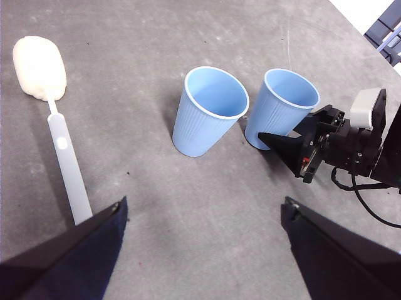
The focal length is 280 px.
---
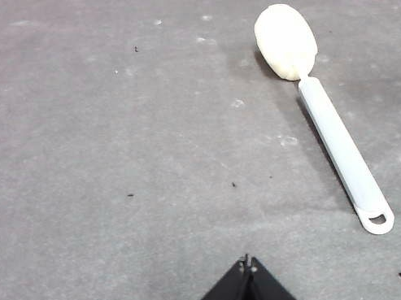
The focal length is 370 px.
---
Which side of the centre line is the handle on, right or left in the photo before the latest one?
left
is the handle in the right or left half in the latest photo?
right
